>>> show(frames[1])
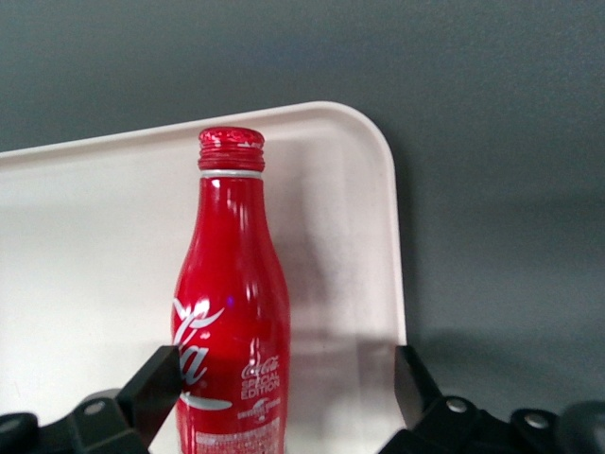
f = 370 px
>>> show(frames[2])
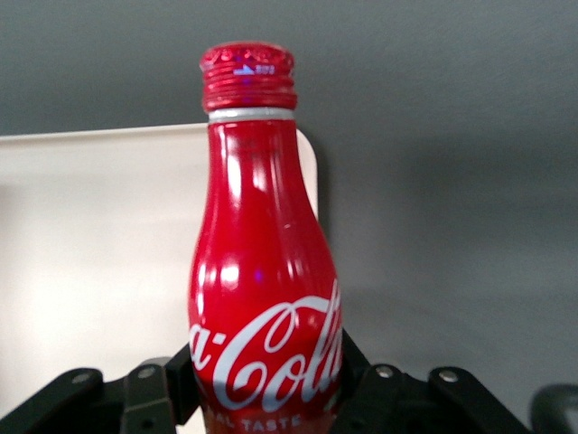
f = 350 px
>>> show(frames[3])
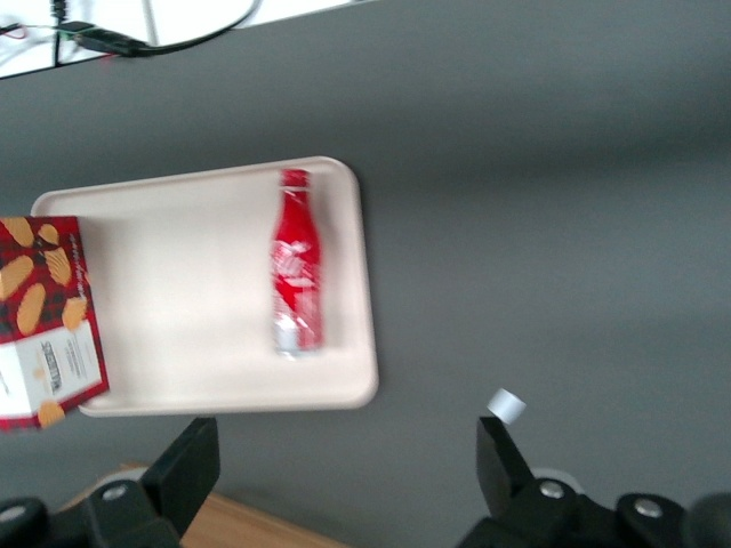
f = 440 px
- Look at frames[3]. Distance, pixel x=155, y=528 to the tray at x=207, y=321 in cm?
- Roughly 44.5 cm.
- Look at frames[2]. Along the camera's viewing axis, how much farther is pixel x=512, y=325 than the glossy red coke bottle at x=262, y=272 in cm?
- Pixel x=512, y=325 is 13.9 cm farther back.
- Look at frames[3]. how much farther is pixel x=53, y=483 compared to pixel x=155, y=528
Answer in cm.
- 47.0 cm behind.
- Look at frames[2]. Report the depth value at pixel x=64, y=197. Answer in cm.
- 28.4 cm from the camera.
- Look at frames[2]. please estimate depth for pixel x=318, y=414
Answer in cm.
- Estimated at 10.6 cm.
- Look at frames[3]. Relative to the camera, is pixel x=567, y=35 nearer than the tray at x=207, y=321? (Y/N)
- Y.
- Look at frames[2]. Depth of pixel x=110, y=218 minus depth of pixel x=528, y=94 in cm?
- By about 5.7 cm.
